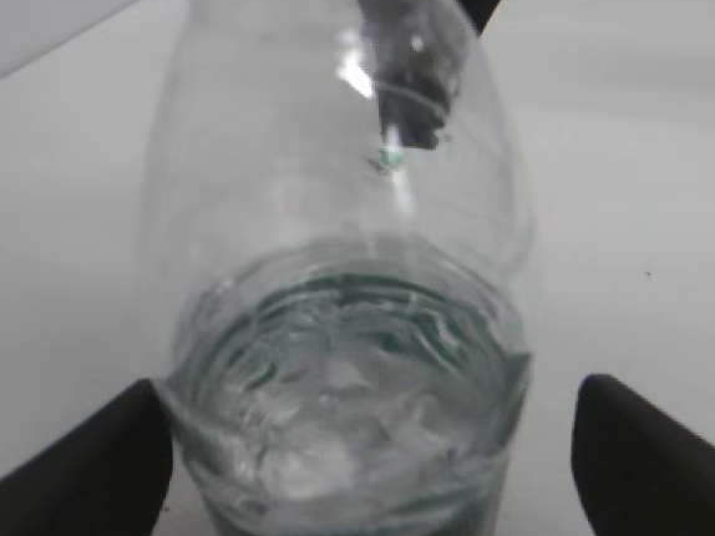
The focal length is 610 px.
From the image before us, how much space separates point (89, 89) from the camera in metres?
0.39

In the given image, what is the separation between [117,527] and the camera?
9.8cm

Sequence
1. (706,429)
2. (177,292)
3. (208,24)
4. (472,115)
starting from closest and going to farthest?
(706,429)
(177,292)
(472,115)
(208,24)

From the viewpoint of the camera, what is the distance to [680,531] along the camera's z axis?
8.5 cm

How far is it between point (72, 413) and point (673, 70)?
0.37 metres

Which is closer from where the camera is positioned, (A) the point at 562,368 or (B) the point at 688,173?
(A) the point at 562,368

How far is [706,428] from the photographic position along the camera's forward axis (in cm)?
19.2

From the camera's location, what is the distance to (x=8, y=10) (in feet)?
1.33

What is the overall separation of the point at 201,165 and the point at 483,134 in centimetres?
15.2

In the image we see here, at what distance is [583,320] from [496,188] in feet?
0.29

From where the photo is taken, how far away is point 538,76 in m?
0.37

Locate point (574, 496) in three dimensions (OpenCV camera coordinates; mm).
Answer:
(62, 65, 178)

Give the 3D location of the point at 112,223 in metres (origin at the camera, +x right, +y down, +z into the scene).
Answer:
(-0.114, -0.021, 0.285)

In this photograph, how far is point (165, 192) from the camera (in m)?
0.30

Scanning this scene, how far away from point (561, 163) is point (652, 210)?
4.9cm

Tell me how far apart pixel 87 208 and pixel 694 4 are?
44.0 cm

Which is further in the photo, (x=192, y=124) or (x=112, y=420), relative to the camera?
(x=192, y=124)

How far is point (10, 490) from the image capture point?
3.23 inches

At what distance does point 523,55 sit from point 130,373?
1.032ft

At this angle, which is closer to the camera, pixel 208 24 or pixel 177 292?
pixel 177 292

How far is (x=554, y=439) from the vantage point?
0.19 m

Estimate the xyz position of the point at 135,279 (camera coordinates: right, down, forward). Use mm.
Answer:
(-92, 5, 256)

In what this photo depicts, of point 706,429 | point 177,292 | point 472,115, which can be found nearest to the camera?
point 706,429
